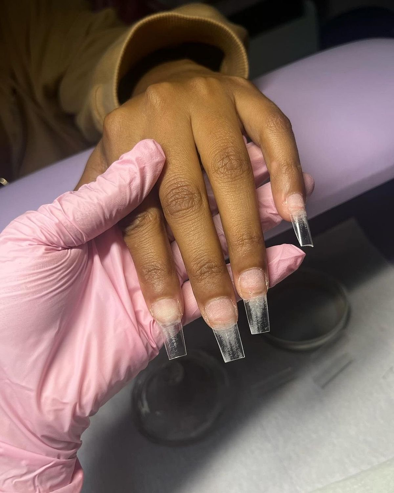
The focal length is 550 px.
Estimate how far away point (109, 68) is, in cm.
31.2
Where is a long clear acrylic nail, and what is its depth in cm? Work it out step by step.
Location: (255, 298)
Opposite edges: (251, 269), (260, 333)
Size in pixels = sqrt((260 - 251)^2 + (333 - 269)^2) = 65 px
True size: about 2.8 cm
Depth = focal length * true size / size in pixels = 550 * 2.8 / 65 = 23.7 cm
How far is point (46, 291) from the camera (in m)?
0.23
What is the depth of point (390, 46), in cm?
34.9
